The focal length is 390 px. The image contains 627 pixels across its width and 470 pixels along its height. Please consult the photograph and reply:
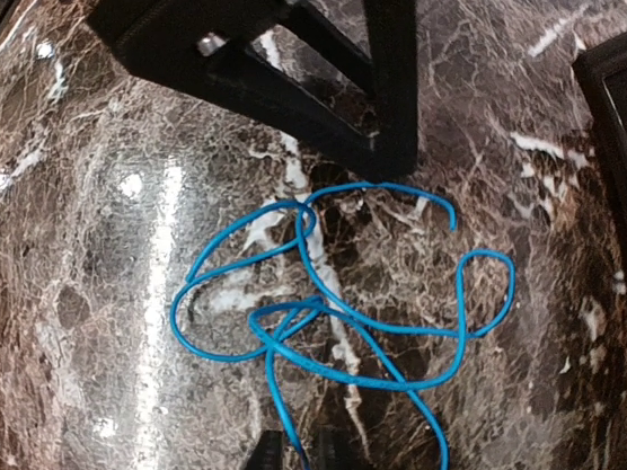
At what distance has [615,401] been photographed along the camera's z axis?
0.357 ft

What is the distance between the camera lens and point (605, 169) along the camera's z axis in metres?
0.14

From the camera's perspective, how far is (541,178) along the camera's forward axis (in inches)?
5.31

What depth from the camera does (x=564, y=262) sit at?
125 millimetres

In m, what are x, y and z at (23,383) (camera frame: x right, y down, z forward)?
(-0.118, 0.060, 0.118)

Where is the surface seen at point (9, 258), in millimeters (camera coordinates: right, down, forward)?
(-133, 9, 133)

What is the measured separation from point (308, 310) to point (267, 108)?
2.62 inches

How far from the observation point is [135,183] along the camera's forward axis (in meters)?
0.14

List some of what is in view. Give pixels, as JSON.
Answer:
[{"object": "blue cable", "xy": [362, 378]}]

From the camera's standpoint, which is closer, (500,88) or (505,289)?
(505,289)

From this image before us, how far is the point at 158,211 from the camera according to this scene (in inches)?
5.35

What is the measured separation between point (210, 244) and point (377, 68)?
84 mm

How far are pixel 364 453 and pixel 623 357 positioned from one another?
109 millimetres

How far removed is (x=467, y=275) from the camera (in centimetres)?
12.6

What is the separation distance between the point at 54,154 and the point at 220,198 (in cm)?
8.8

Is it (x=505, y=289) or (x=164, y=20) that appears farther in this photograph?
(x=505, y=289)

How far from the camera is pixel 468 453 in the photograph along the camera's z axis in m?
0.11

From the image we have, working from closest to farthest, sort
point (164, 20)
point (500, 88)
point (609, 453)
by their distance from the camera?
point (164, 20), point (609, 453), point (500, 88)
